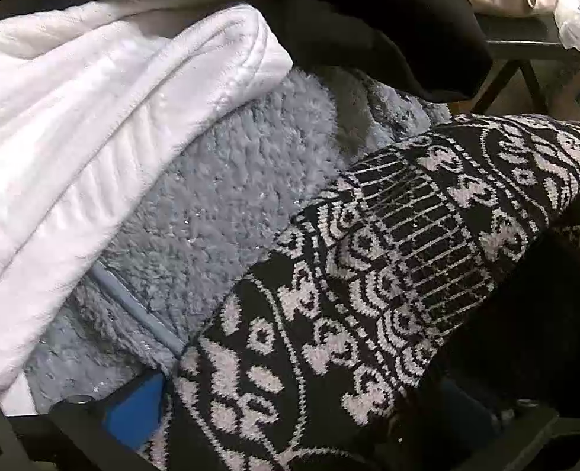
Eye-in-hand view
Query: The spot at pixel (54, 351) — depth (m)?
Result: 0.124 metres.
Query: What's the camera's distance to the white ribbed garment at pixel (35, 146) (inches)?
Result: 4.2 inches.
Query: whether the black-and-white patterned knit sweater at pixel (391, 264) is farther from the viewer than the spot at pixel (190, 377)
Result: Yes.
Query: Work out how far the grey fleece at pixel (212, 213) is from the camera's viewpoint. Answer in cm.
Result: 14.4 centimetres.
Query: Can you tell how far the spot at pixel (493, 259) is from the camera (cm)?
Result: 15.3 centimetres.
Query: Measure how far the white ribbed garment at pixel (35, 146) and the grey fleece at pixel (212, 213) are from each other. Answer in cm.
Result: 6.1 centimetres.
